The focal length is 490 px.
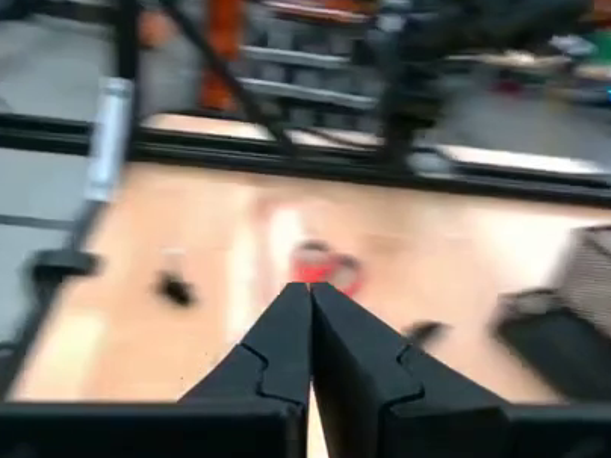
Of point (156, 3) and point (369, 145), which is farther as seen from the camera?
point (369, 145)

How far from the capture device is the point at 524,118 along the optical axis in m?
3.550

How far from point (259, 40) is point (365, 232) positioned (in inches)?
66.88

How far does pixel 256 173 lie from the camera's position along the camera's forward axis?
625 mm

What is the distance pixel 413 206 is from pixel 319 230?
0.489ft

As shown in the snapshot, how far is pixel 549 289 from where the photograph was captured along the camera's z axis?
0.452 m

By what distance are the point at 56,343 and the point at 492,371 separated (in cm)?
33.5

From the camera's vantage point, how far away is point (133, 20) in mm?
523

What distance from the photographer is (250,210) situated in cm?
54.4

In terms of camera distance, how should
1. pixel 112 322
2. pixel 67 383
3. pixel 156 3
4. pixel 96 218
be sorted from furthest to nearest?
pixel 156 3
pixel 96 218
pixel 112 322
pixel 67 383

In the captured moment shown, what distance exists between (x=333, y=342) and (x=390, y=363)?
0.013m

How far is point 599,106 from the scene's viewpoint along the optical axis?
13.072 feet

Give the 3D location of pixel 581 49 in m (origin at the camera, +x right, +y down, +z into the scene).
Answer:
(0.261, -0.172, 0.485)

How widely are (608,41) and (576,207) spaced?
1.963 meters

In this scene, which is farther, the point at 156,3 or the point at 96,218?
the point at 156,3

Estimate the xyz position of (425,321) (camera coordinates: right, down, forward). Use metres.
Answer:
(0.103, 0.080, 0.439)

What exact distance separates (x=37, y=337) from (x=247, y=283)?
0.177 metres

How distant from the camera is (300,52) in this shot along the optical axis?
6.580 feet

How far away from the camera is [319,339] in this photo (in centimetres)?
8.6

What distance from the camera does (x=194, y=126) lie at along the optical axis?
67.4 centimetres

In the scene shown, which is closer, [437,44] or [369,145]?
[437,44]

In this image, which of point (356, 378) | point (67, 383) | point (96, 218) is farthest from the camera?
point (96, 218)

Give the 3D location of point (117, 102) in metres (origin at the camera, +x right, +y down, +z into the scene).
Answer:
(-0.218, -0.147, 0.542)
